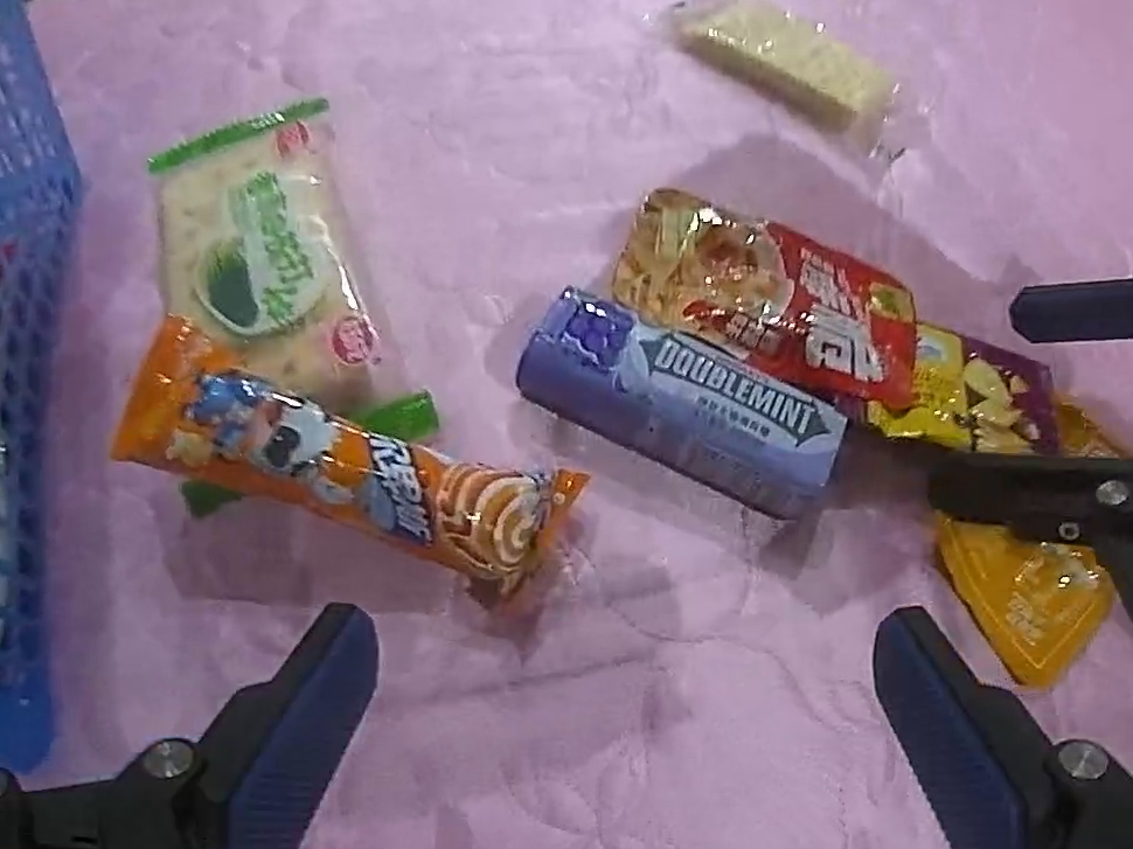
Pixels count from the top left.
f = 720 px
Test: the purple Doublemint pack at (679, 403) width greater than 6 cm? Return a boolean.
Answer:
False
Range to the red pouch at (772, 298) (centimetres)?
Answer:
Around 18.4 cm.
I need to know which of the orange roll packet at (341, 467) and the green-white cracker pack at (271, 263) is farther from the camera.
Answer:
The green-white cracker pack.
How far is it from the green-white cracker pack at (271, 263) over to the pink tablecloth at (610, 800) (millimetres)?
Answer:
Around 163 mm.
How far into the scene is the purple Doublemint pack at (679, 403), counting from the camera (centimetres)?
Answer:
Around 16.2 cm.
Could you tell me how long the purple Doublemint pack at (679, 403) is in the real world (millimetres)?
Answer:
Around 77 mm.
